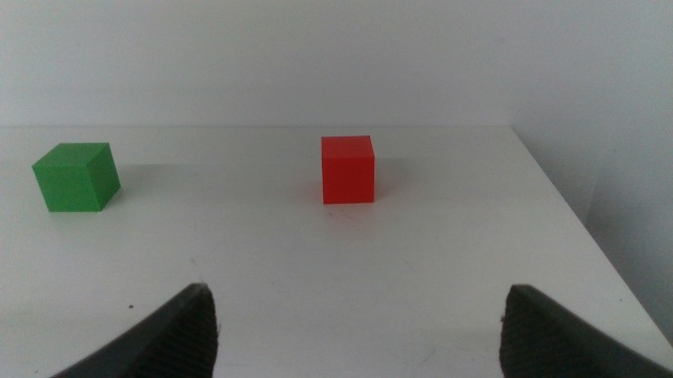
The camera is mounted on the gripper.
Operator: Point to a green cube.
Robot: (77,175)
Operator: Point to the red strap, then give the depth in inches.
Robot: I don't see a red strap.
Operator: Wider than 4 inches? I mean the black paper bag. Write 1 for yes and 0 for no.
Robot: There isn't a black paper bag in this view.
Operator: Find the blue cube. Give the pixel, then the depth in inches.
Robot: I don't see a blue cube.
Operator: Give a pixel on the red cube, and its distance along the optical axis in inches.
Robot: (349,167), 17 inches
